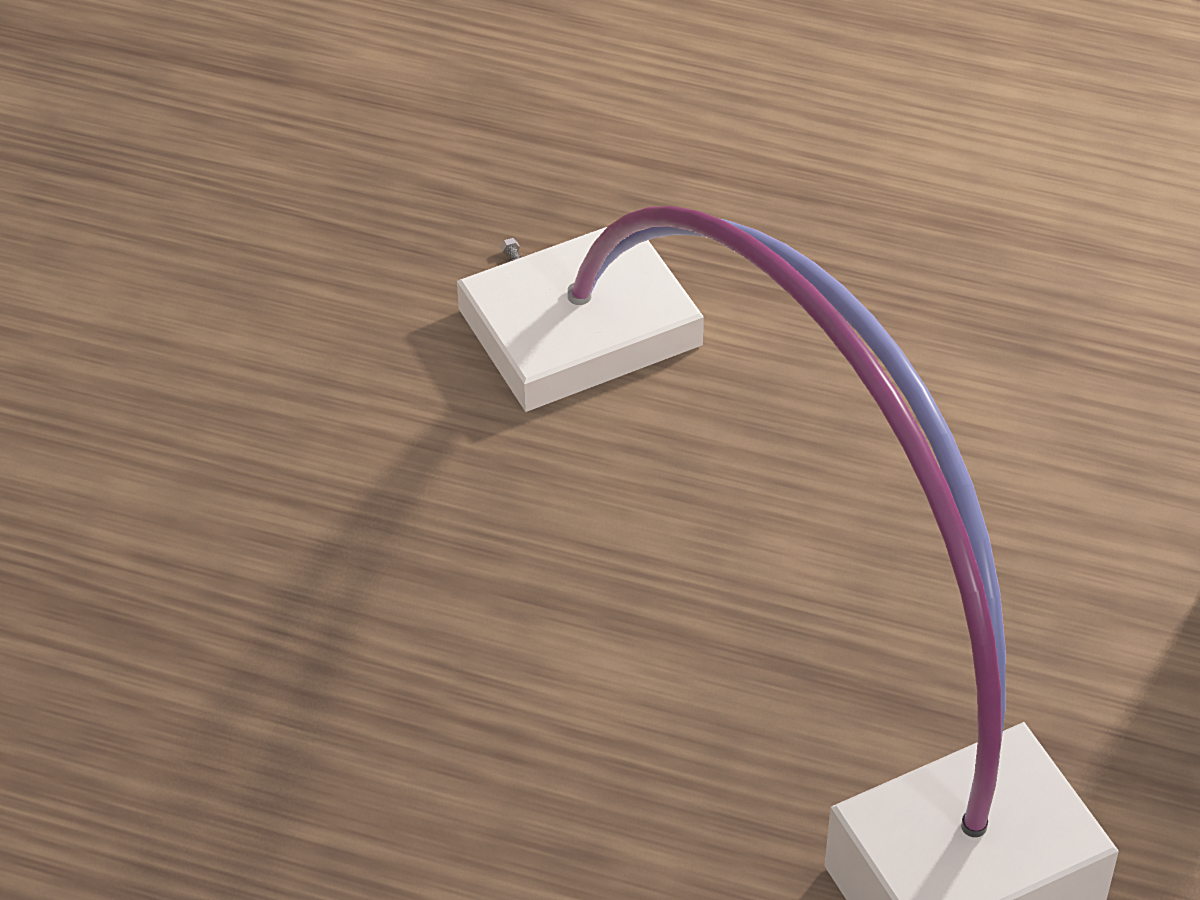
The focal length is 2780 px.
Roughly how far is pixel 318,321 from pixel 747,113 in the actual scene (m)?
=> 0.30
Of pixel 968,543 and pixel 84,786, which sits deeper in the scene?
=> pixel 84,786
Depth-wise, pixel 734,439 or pixel 994,657: which comes first?
=> pixel 994,657
